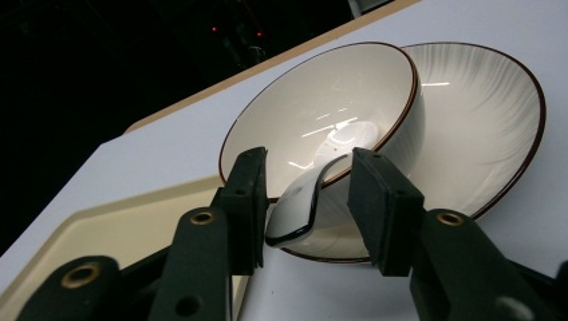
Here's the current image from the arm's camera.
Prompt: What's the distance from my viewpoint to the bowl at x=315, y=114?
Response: 0.199 m.

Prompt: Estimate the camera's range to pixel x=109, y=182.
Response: 0.464 m.

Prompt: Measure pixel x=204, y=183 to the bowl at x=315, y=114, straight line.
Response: 0.146 m.

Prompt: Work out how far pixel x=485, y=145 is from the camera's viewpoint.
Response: 0.155 m.

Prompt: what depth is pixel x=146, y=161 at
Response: 0.445 m.

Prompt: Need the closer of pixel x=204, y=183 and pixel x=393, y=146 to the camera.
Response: Pixel x=393, y=146.

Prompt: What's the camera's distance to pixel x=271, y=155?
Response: 0.191 m.

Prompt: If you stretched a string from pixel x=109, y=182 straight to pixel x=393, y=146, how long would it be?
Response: 0.480 m.

